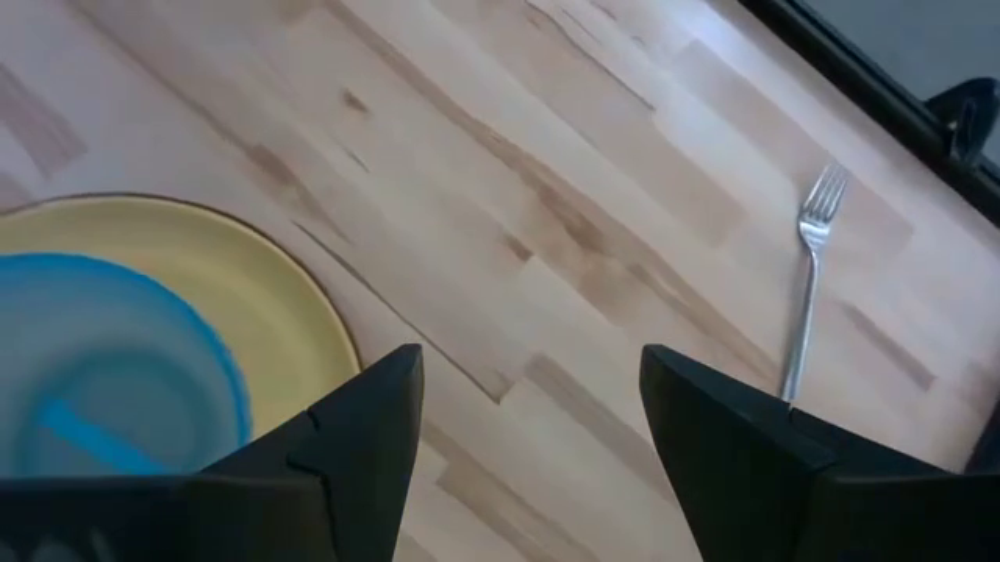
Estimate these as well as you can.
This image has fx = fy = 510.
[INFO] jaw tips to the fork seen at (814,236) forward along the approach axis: 29 cm
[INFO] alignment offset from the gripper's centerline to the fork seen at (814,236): 24 cm right, 5 cm down
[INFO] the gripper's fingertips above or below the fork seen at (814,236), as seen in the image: below
